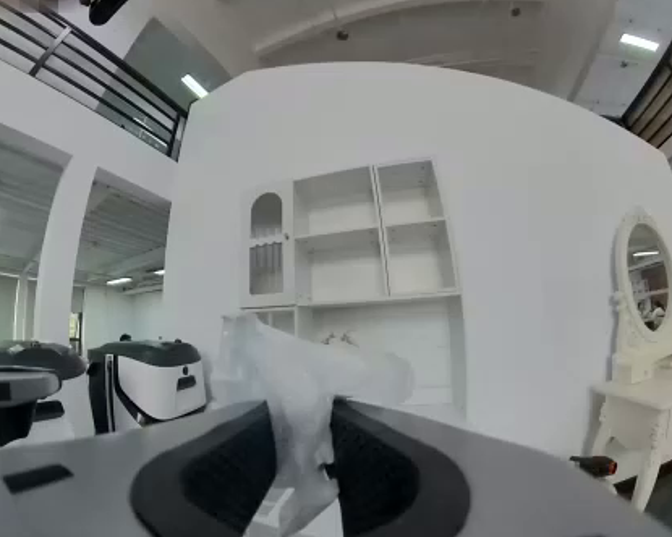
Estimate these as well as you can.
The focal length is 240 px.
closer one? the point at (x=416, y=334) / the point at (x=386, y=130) the point at (x=416, y=334)
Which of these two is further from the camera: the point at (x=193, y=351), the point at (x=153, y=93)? the point at (x=153, y=93)
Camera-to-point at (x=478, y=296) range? 105.9 centimeters
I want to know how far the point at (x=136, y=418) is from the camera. 87.3 centimeters
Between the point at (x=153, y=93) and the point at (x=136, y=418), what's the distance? 322.4 centimeters
